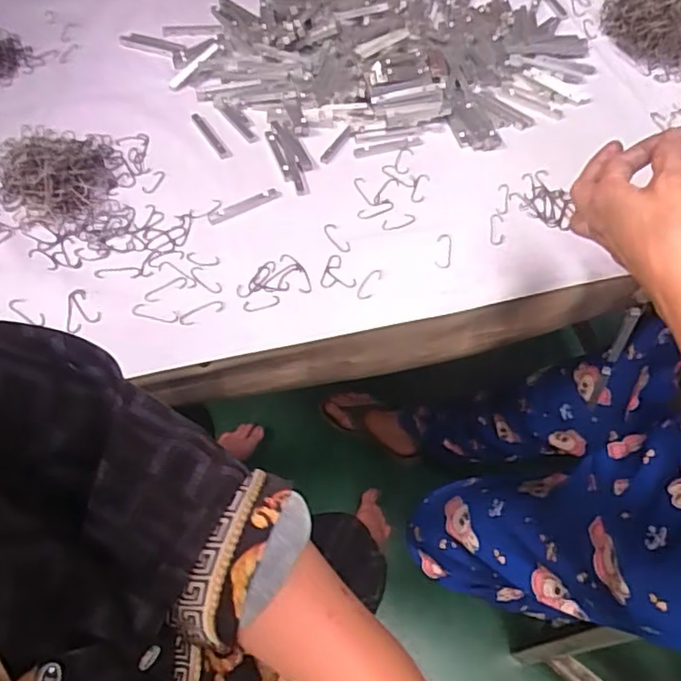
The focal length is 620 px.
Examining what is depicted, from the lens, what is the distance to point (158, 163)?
26.40 inches

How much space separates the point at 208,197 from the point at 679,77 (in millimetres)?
605

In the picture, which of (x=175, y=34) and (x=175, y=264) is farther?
(x=175, y=34)

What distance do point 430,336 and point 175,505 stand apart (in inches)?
13.84

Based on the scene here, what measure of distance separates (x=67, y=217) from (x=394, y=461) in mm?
875

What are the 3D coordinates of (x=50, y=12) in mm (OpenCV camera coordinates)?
(-385, -435, 818)

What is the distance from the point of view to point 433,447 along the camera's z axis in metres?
1.206

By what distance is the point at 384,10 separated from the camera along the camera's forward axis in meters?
0.778

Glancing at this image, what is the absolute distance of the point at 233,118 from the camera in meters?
0.711

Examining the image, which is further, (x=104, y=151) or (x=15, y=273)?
(x=104, y=151)

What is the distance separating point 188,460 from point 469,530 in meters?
0.494

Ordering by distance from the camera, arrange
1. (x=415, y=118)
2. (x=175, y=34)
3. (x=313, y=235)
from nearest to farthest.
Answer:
(x=313, y=235) < (x=415, y=118) < (x=175, y=34)

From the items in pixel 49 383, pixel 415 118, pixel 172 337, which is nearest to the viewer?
pixel 49 383

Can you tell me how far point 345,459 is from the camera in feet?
4.391

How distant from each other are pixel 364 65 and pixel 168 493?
23.66 inches

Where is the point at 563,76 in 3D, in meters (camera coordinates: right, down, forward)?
(0.274, -0.324, 0.756)

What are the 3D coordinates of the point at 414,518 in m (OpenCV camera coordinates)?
(0.098, 0.234, 0.810)

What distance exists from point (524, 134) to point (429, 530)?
496 mm

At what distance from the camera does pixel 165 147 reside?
685 millimetres

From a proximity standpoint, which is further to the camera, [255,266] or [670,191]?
[255,266]

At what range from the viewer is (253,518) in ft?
1.012

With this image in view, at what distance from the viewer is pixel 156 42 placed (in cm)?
77.8

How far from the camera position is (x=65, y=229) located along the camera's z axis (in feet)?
2.042
